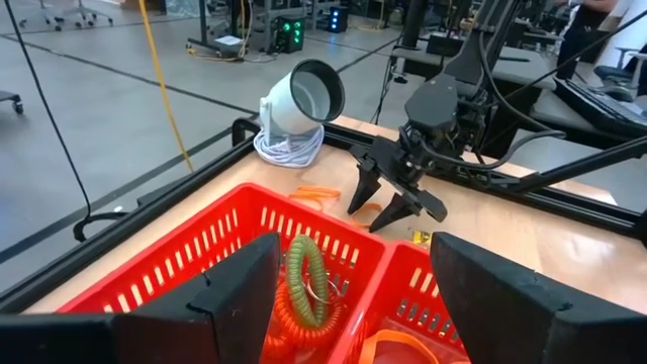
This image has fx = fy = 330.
- If you measured from the camera, would the surface at (x=351, y=90) or the surface at (x=546, y=225) be closer?
- The surface at (x=546, y=225)
- If you measured from the camera, would the surface at (x=39, y=126) or the surface at (x=177, y=94) be closer?
- The surface at (x=39, y=126)
- If you measured from the camera, would the surface at (x=194, y=130) or the surface at (x=224, y=94) be closer?
- The surface at (x=194, y=130)
- distance the surface at (x=177, y=94) and the surface at (x=194, y=130)
Round it.
- About 0.8 m
